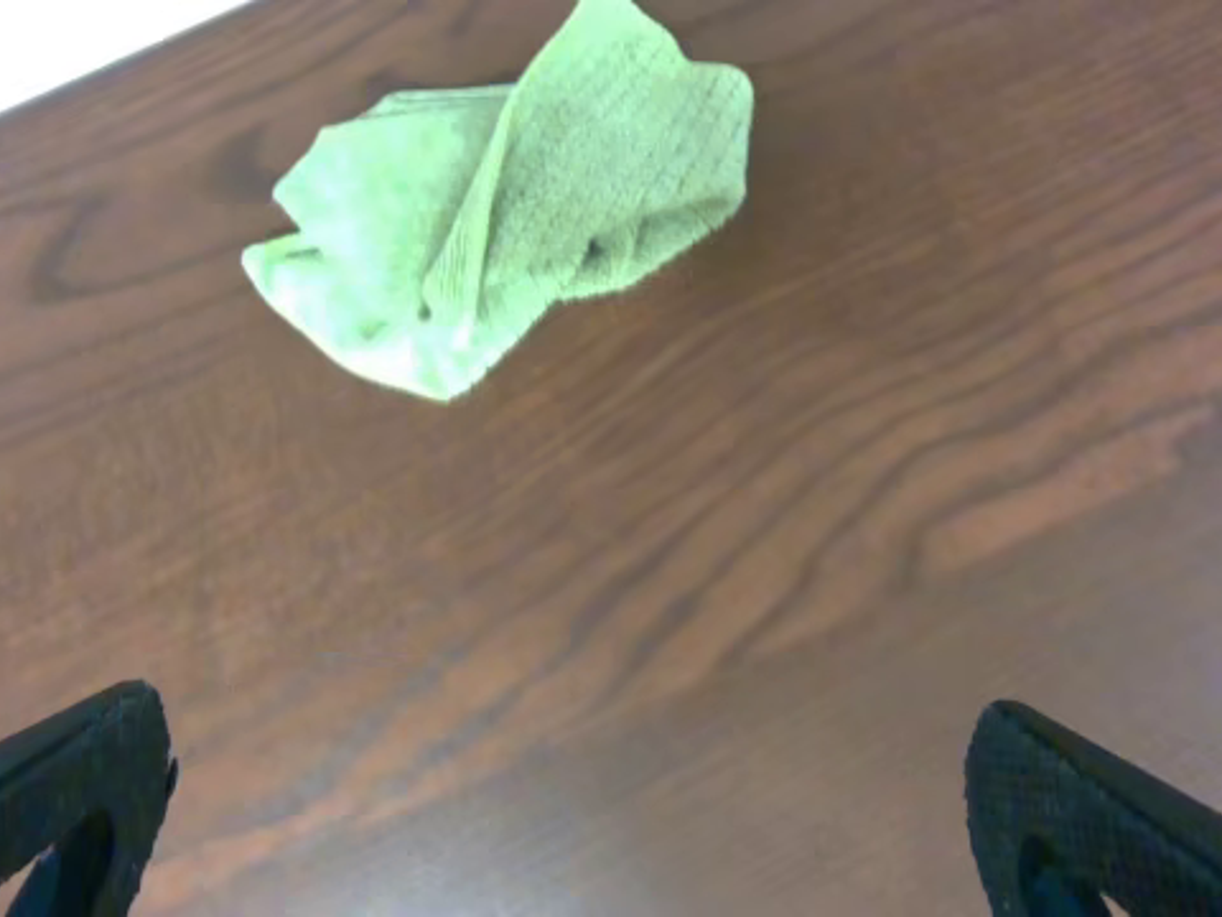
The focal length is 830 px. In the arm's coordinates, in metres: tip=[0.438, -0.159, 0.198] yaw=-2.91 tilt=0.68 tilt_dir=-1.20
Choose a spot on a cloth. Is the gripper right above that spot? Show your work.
Cloth: pixel (487, 202)
Spot straight below the gripper: (628, 695)
Offset right in the image ≈ -0.044 m
Offset up in the image ≈ 0.159 m
Image right, in the arm's axes = (cos(yaw), sin(yaw)) = (cos(-2.91), sin(-2.91)) = (-0.973, -0.230)
Image up, in the arm's axes = (-sin(yaw), cos(yaw)) = (0.230, -0.973)
Move = offset right · image right + offset up · image up = -0.044 · (-0.973, -0.230) + 0.159 · (0.230, -0.973) = (0.079, -0.145) m
New position = tip + move = (0.438, -0.159) + (0.079, -0.145) = (0.517, -0.304) m
Length of the move = √(0.079² + (-0.145)²) = 0.165 m
Lined up (within 0.02 m)? 0.165 ≥ 0.02, so no
